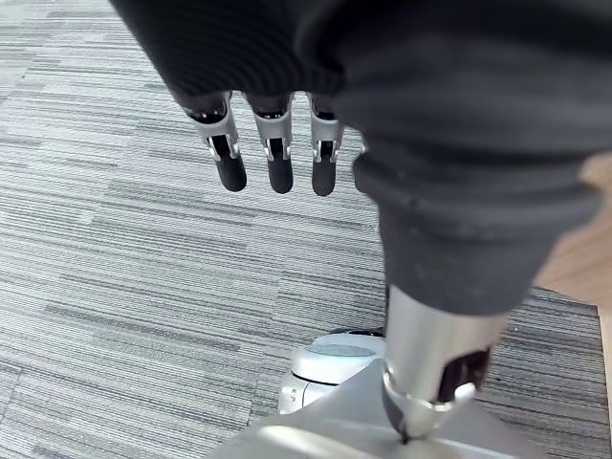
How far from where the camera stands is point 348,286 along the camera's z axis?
58.3cm

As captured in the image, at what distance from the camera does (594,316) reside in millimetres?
535

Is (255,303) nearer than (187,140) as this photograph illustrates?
Yes

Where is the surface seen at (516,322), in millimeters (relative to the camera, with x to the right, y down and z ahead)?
(373, 155, 539)

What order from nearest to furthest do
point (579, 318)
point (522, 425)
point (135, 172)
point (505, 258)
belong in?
point (505, 258), point (522, 425), point (579, 318), point (135, 172)

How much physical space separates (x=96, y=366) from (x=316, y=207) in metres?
0.536

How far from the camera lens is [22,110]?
83.0cm

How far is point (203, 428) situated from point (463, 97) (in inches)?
24.47

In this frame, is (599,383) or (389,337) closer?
(389,337)

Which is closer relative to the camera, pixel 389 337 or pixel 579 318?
pixel 389 337

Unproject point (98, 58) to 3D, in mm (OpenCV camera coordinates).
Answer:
(-659, -550, 885)

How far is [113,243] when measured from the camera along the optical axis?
65.4 centimetres

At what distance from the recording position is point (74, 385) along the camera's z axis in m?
0.547

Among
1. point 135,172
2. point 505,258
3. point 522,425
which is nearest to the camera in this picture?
point 505,258

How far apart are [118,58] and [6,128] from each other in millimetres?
369

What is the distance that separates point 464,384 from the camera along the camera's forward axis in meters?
0.061

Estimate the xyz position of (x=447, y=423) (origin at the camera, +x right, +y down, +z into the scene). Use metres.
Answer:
(0.047, 0.065, 0.103)

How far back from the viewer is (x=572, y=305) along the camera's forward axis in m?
0.544

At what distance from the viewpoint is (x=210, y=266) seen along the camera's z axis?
0.617 m

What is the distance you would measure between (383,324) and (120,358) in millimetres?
509

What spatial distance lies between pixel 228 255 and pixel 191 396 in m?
0.269

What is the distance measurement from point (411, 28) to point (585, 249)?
0.468 metres

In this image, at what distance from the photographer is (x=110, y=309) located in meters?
0.598
